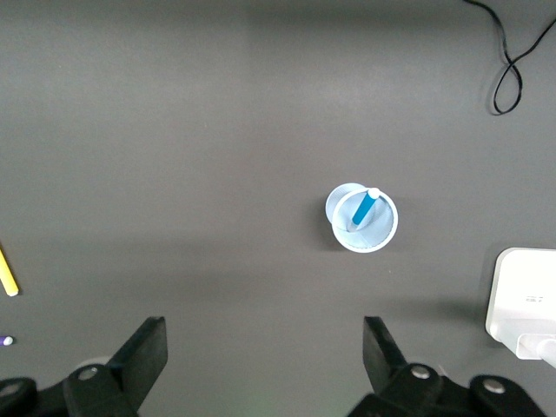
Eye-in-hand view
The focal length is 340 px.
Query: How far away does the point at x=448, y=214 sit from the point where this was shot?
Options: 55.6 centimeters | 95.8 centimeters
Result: 55.6 centimeters
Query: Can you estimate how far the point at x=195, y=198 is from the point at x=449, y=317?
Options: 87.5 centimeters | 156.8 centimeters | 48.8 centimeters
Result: 48.8 centimeters
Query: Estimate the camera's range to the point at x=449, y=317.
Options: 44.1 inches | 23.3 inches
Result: 23.3 inches
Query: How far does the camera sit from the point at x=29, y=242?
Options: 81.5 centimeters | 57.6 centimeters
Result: 57.6 centimeters
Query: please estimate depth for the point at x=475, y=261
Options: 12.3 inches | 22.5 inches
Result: 22.5 inches
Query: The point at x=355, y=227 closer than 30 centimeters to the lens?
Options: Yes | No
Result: No
